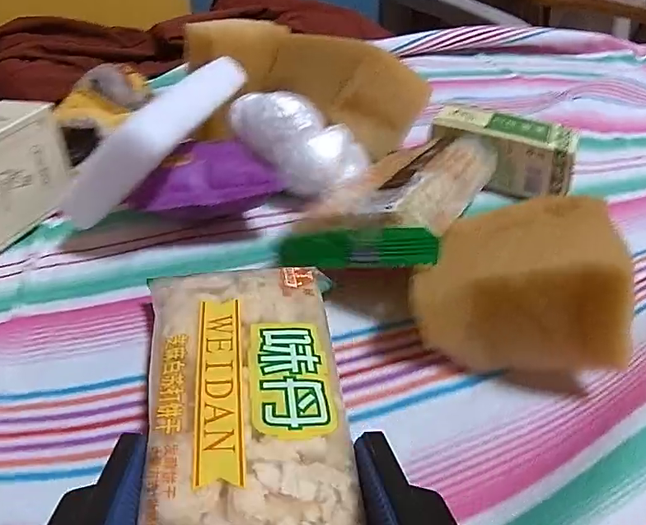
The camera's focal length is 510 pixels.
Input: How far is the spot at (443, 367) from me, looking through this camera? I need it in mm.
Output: 149 mm
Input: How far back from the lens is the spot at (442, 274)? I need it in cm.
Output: 14.3 cm
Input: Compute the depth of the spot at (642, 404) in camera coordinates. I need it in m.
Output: 0.133 m
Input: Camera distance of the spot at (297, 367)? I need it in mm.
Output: 125 mm
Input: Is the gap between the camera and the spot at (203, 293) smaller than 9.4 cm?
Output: No
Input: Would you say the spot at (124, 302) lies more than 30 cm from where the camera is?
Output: No
